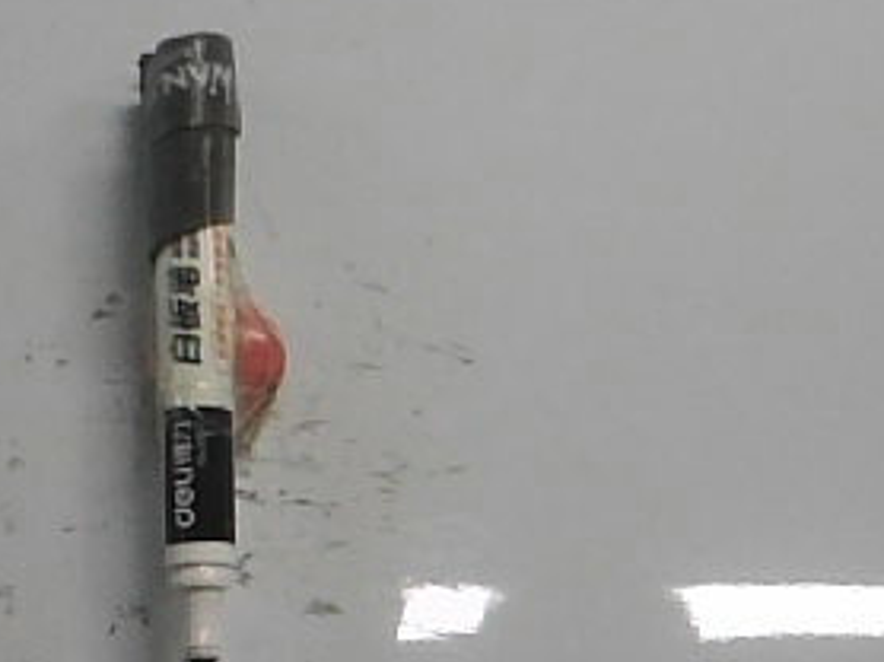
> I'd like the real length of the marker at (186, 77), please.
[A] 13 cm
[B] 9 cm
[A] 13 cm
